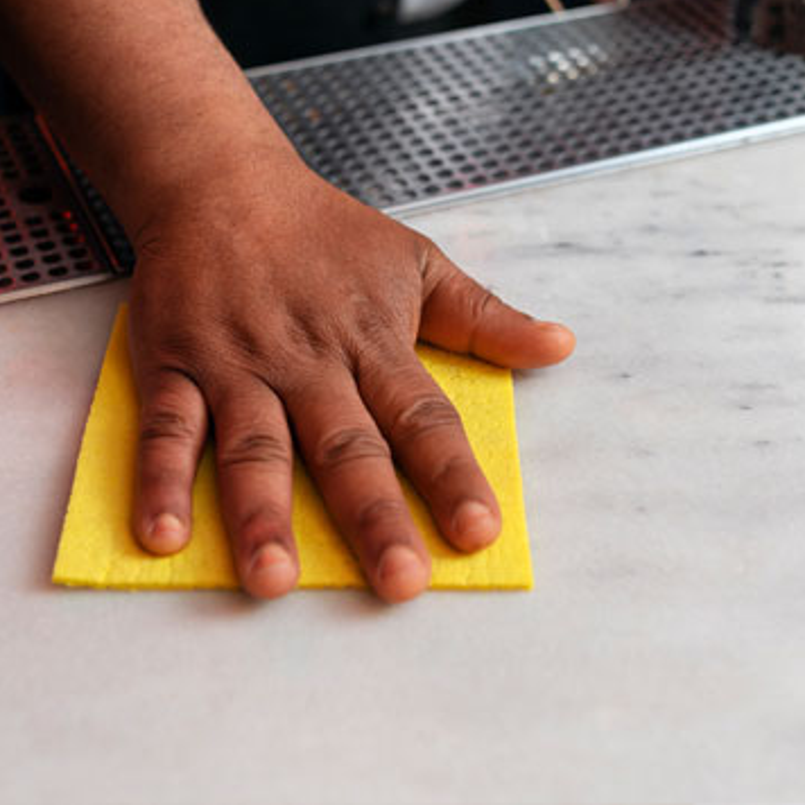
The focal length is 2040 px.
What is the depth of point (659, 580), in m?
0.697
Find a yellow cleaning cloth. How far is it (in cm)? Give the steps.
Position in the image: (317, 532)
Edges: (68, 509), (521, 487)
Apparent size = √((521 − 68)² + (509 − 487)²) = 454 px
Actual size ≈ 16.0 cm
Depth = focal length × actual size ÷ apparent size = 2040 × 16.0 ÷ 454 = 71.9 cm
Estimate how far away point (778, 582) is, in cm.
69.6
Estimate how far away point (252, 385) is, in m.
0.763
